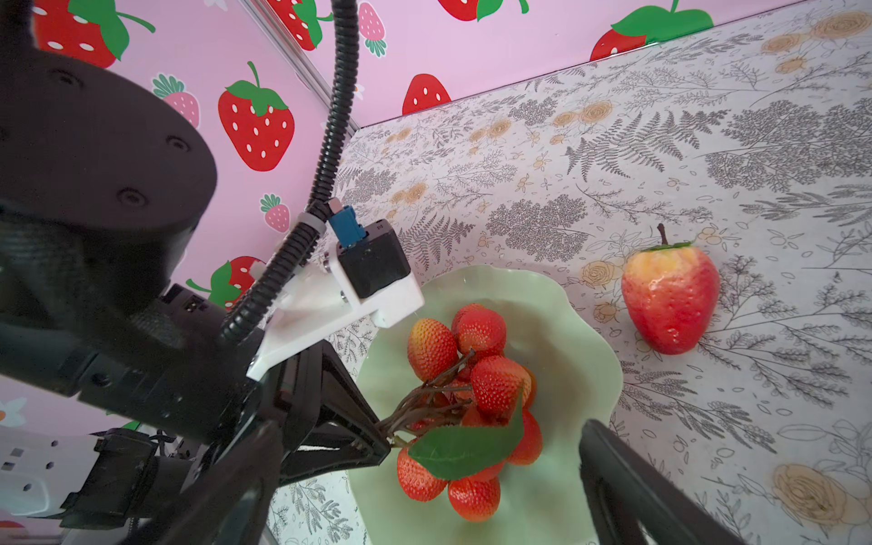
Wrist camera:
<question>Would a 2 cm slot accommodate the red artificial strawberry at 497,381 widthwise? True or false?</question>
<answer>False.</answer>
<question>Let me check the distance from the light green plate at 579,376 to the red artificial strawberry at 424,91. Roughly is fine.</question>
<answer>68 cm.</answer>
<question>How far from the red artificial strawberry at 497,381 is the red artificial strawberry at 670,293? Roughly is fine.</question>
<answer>14 cm.</answer>
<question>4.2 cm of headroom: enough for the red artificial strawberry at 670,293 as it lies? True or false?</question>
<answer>False.</answer>
